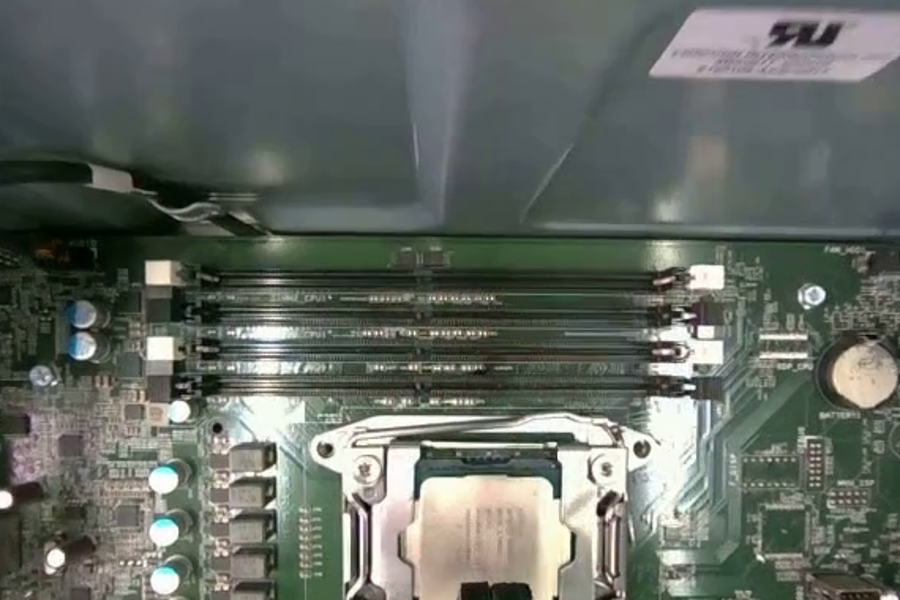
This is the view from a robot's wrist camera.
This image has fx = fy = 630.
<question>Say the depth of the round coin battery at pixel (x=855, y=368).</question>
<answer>The camera is 0.185 m from the round coin battery at pixel (x=855, y=368).</answer>
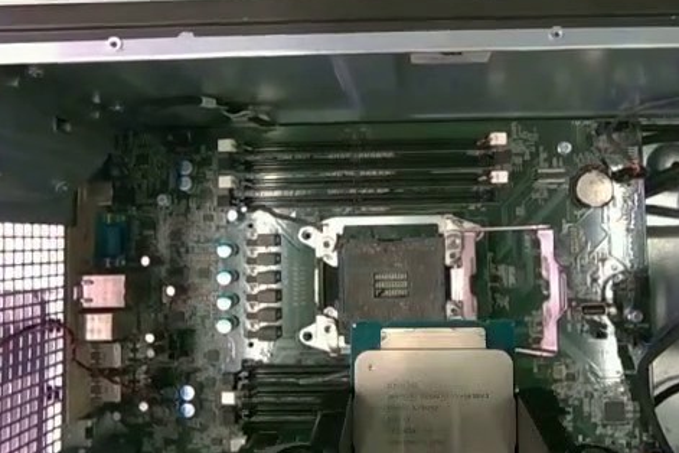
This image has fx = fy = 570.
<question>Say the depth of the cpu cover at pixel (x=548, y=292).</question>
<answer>The camera is 0.317 m from the cpu cover at pixel (x=548, y=292).</answer>
